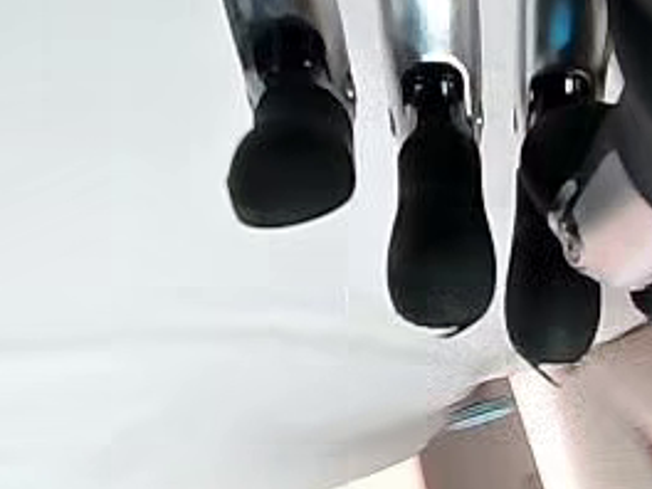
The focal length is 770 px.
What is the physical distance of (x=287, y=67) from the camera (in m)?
0.145

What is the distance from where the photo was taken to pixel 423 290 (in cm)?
13.4

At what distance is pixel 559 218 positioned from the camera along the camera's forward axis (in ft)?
0.403

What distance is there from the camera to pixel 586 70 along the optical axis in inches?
5.77

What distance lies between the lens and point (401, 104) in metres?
0.156

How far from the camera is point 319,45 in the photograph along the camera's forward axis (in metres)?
0.145

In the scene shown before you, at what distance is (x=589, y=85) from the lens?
0.148 meters

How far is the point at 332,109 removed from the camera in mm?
144
